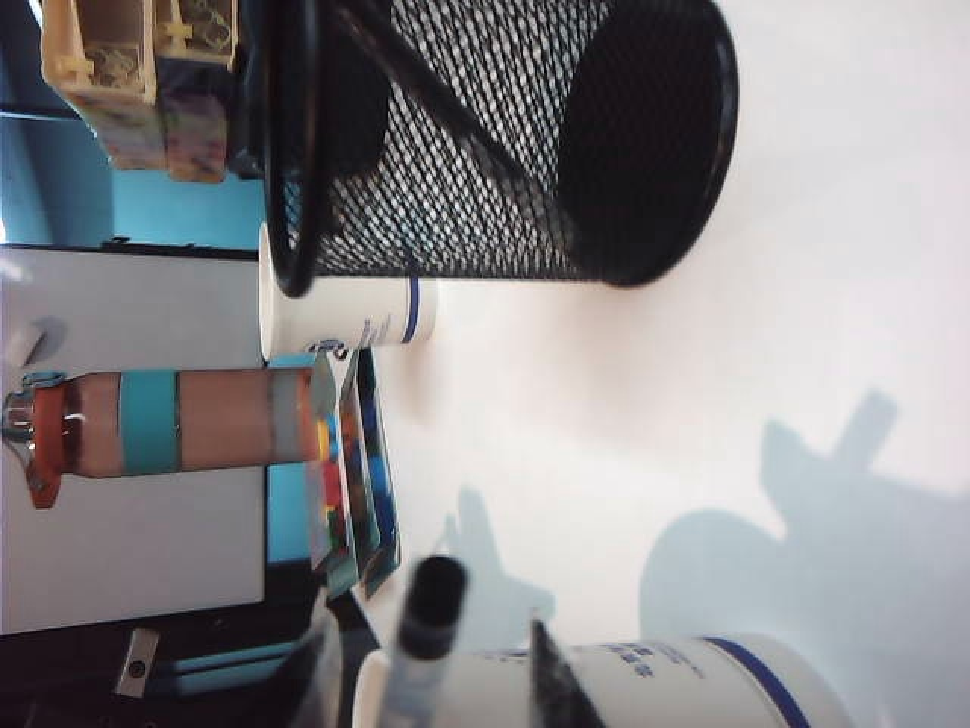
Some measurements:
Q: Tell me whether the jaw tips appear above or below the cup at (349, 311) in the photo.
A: below
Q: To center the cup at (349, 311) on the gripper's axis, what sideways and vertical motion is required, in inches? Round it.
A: 3 left, 3 down
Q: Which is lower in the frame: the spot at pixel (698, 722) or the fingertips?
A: the spot at pixel (698, 722)
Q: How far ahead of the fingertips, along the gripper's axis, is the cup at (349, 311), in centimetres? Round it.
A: 25
